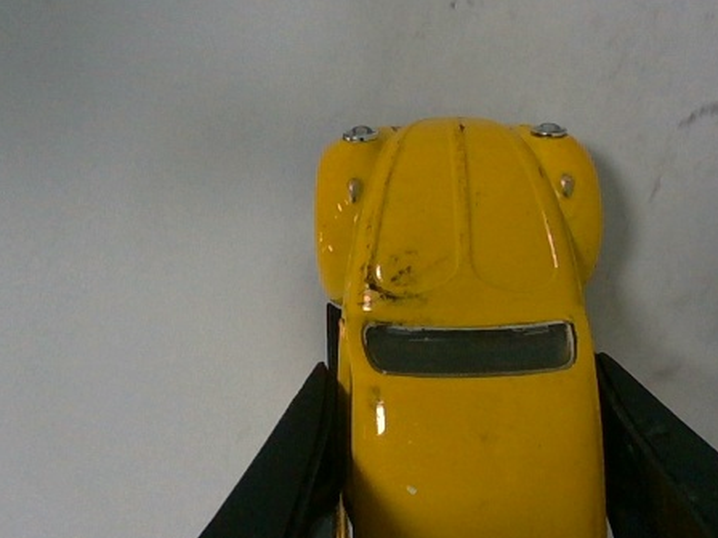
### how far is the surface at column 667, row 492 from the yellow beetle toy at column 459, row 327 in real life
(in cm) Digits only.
3.3

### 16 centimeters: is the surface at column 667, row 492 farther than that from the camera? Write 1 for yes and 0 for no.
0

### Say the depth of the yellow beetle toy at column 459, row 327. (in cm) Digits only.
9.0

